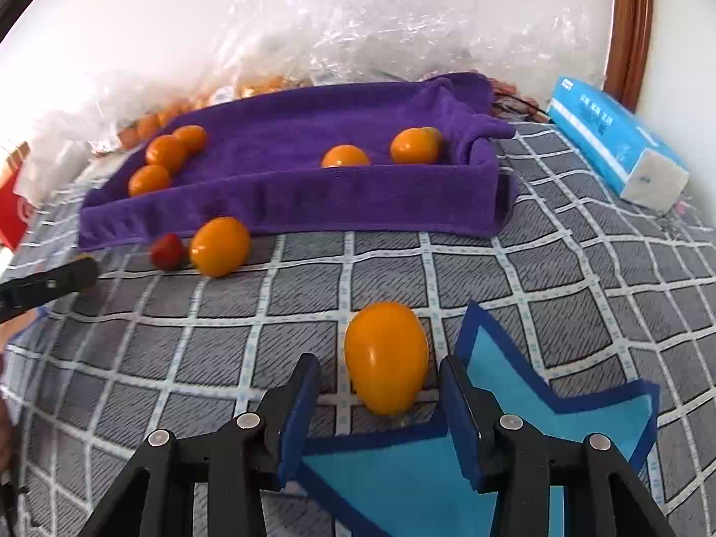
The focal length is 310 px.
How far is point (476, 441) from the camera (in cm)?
7.1
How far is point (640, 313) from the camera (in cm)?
12.7
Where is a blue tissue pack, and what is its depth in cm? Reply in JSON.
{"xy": [621, 152], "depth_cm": 18.1}
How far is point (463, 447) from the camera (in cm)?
7.7
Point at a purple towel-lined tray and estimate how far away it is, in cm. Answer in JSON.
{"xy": [293, 192], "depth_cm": 16.4}
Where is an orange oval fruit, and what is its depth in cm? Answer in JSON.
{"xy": [386, 363], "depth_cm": 10.0}
